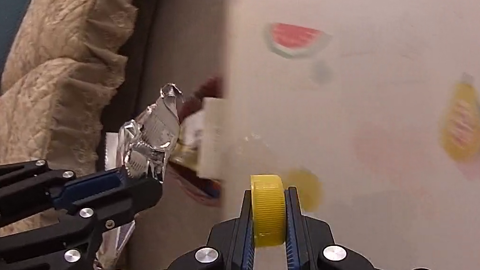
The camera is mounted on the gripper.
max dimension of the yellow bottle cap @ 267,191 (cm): 3
